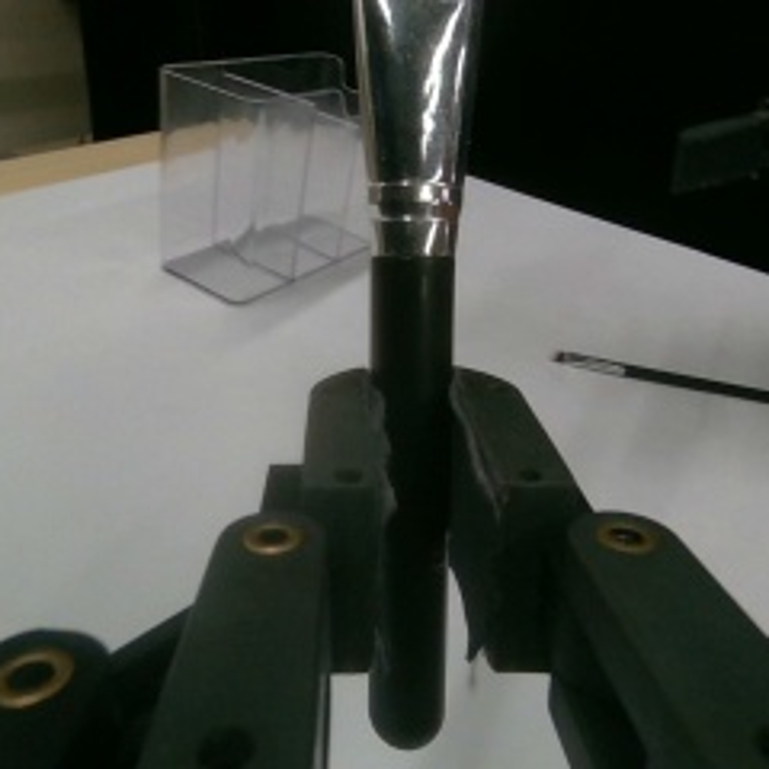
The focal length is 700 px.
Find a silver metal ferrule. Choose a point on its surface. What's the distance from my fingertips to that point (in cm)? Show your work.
Where the fingertips would meet: at (407, 425), depth ≈ 11.2 cm
Silver metal ferrule: at (414, 33), depth ≈ 7.6 cm
Forward = object depth - fingertip depth = 7.6 - 11.2 = -3.6 cm
Right of the fingertips ≈ -0.3 cm
Down from the fingertips ≈ -4.5 cm
Total distance = sqrt(forward^2 + right^2 + down^2) = sqrt((-3.6)^2 + (-0.3)^2 + (-4.5)^2) = 5.8 cm
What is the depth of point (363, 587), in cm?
6.8
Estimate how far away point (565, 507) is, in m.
0.066
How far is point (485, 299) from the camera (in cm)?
39.0
